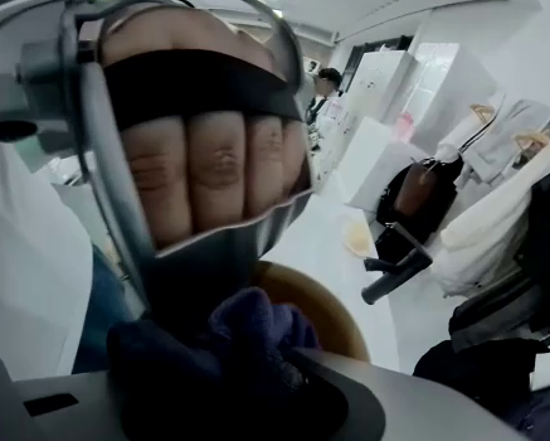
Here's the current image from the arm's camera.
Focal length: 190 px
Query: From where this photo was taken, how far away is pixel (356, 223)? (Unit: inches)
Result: 23.0 in.
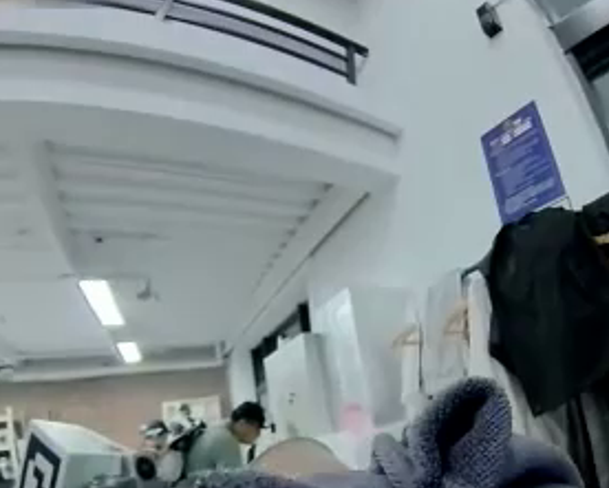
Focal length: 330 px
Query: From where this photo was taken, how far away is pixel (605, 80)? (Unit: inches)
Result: 44.4 in.
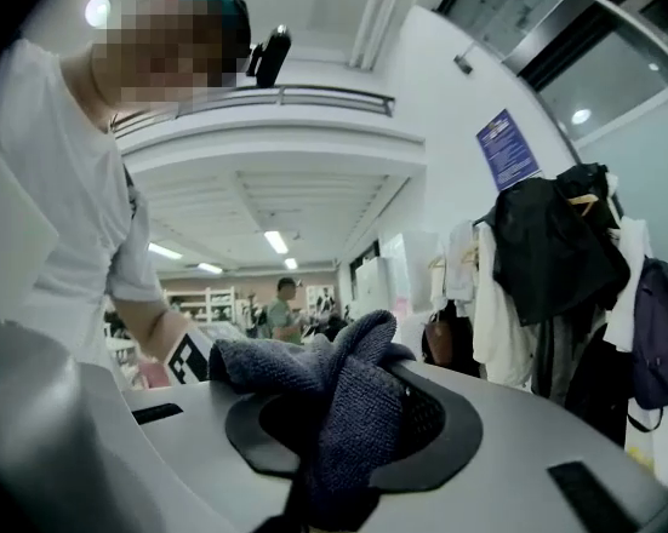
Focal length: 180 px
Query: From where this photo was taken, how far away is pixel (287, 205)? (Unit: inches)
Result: 106.6 in.
